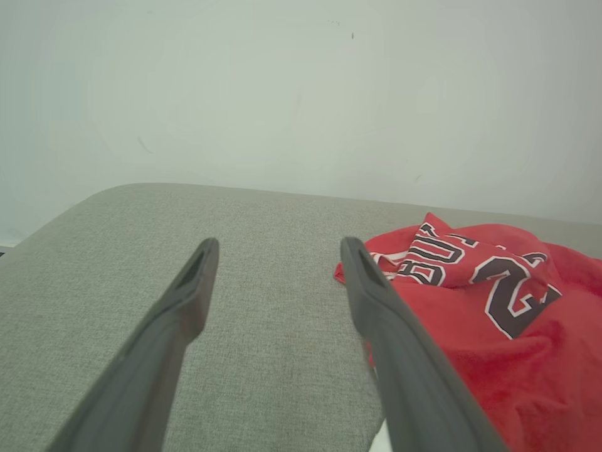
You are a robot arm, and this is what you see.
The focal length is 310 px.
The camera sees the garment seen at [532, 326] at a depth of 22.3 cm.
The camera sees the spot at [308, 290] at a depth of 28.0 cm.
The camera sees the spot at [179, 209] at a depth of 39.5 cm.
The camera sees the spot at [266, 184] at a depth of 66.0 cm.
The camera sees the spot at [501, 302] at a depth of 24.9 cm.
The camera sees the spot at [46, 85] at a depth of 55.3 cm.
